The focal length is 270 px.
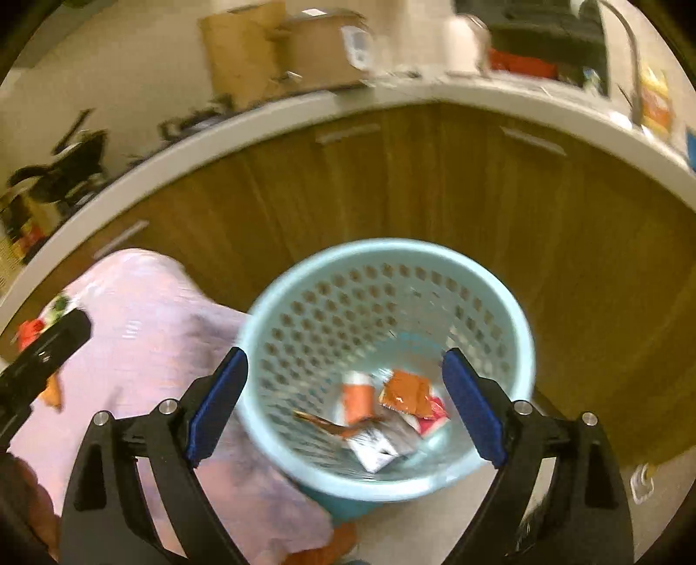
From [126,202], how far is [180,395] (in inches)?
15.36

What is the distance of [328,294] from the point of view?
1.089 feet

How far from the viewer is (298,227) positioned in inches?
22.21

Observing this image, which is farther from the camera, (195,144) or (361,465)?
(195,144)

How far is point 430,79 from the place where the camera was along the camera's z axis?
17.99 inches

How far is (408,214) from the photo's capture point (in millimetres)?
695

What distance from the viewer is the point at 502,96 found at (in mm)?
345

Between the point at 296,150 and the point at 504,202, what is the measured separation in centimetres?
45.9

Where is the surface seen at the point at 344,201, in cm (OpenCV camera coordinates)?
(-0.7, -18.3, 58.3)

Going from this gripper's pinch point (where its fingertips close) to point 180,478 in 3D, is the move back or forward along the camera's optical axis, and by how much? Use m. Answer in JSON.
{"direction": "back", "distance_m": 0.088}

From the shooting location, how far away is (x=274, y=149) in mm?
439

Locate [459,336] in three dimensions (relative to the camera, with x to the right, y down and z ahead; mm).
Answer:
(141, 67, 311)

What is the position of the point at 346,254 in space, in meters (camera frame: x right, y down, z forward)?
(-0.001, -0.034, 0.313)

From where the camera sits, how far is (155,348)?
7.22 inches

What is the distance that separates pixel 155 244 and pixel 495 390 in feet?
1.817

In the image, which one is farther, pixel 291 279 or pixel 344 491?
pixel 291 279

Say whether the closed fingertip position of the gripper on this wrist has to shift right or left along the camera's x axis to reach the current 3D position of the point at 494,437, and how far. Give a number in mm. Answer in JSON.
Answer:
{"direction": "right", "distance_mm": 42}

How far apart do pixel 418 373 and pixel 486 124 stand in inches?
20.10

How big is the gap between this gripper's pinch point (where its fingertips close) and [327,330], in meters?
0.229

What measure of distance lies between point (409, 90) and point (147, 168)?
0.537 m

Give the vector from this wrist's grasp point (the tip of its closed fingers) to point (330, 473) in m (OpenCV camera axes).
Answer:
(-0.013, 0.095, 0.022)

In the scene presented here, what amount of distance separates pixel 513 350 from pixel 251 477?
0.829 ft

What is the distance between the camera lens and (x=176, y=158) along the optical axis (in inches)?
13.75

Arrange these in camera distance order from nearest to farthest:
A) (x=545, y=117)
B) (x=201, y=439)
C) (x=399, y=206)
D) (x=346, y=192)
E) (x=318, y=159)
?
(x=201, y=439), (x=545, y=117), (x=318, y=159), (x=346, y=192), (x=399, y=206)

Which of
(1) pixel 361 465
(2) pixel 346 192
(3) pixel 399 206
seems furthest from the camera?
(3) pixel 399 206

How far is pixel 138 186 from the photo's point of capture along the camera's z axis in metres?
0.336

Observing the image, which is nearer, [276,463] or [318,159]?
[276,463]
